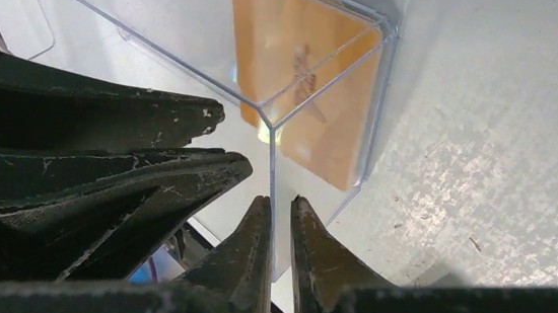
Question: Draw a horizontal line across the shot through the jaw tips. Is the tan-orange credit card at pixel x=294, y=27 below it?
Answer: no

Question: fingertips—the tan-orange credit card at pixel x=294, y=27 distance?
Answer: 6.9 cm

